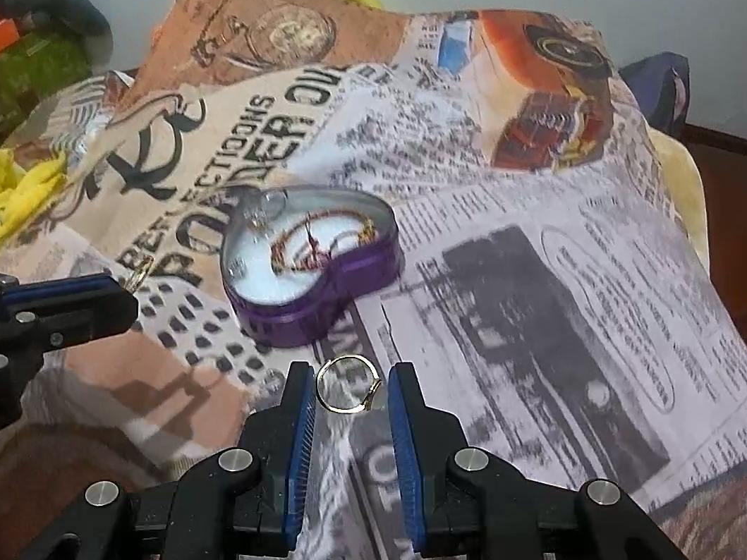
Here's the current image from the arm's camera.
Calculate the distance from the printed bedspread at column 535, row 298 to the purple heart-shaped tin at column 359, row 270. (in cm)
They're about 9.6cm apart.

Wider than 5cm? I mean the purple heart-shaped tin at column 359, row 270. Return a boolean.
true

What's the camera's distance to the purple heart-shaped tin at column 359, row 270? (in cm)
Its depth is about 22.6cm.

